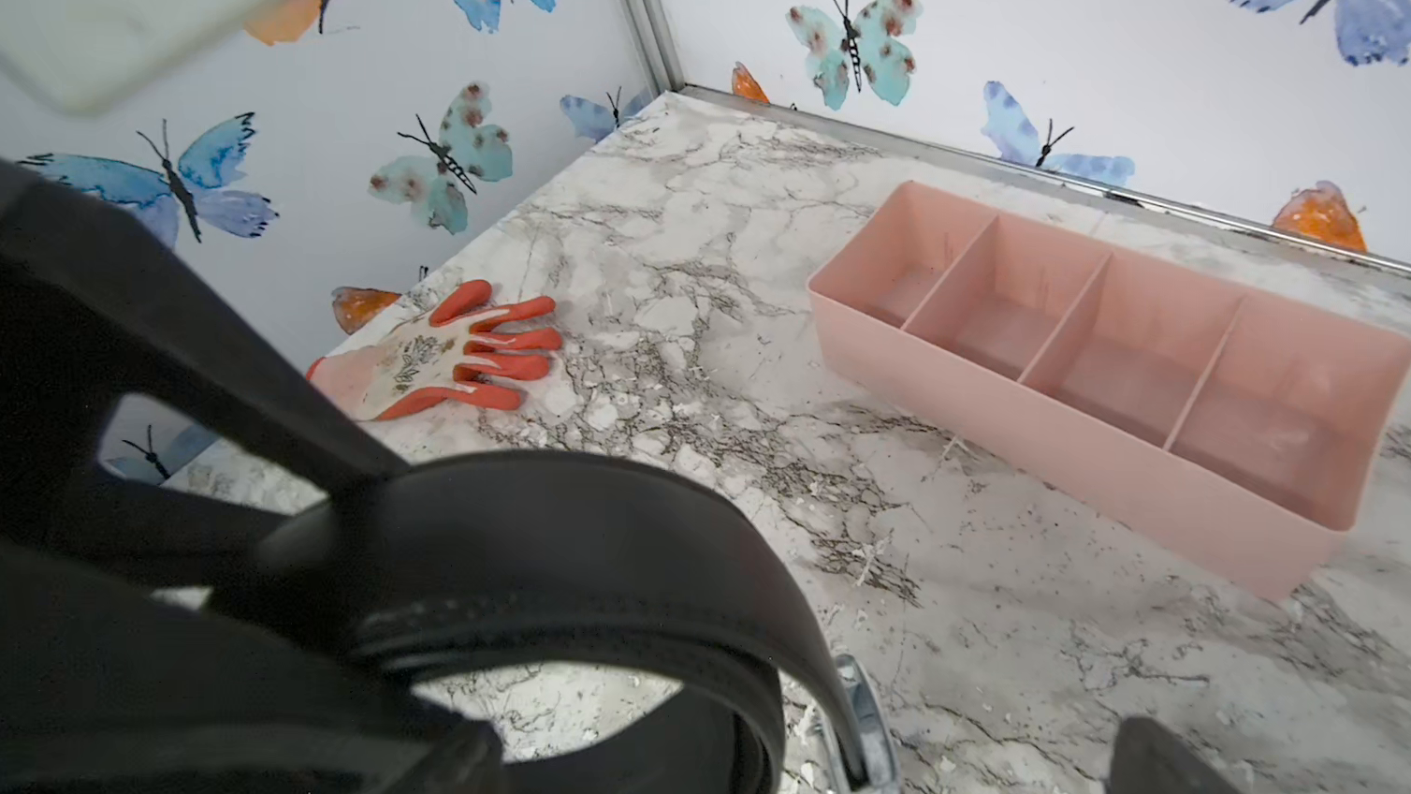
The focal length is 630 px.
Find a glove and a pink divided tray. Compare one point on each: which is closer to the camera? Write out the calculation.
Glove: pixel (432, 361), depth ≈ 49.7 cm
Pink divided tray: pixel (1274, 400), depth ≈ 36.0 cm
Depths: 36.0 < 49.7
Answer: pink divided tray
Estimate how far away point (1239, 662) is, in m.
0.293
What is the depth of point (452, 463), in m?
0.096
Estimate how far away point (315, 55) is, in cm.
53.3
